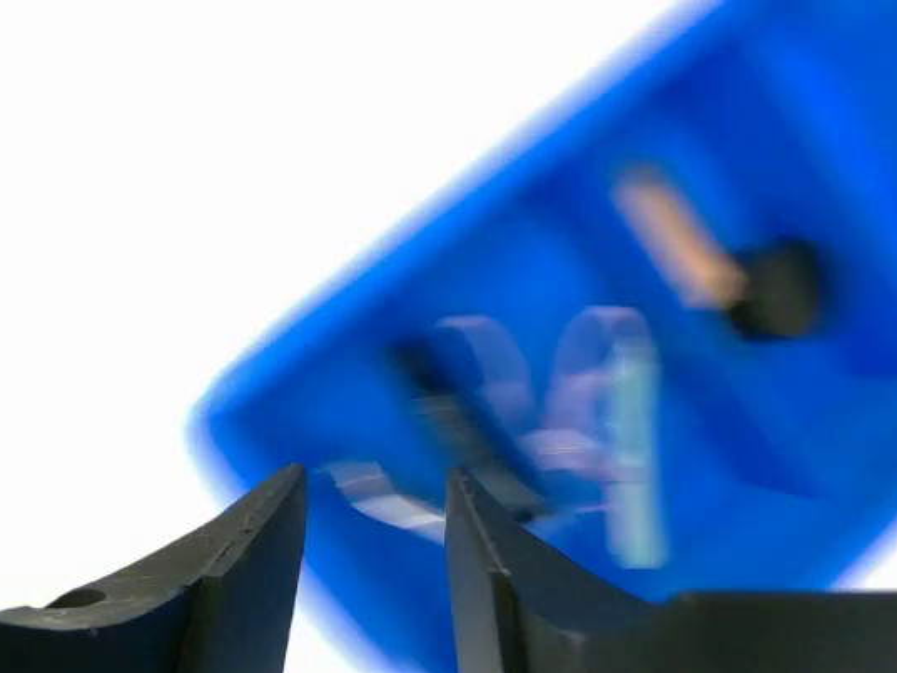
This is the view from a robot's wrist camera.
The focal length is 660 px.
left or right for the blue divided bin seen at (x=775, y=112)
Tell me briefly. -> The blue divided bin? right.
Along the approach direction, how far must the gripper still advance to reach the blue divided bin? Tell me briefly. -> It's 17.3 centimetres.
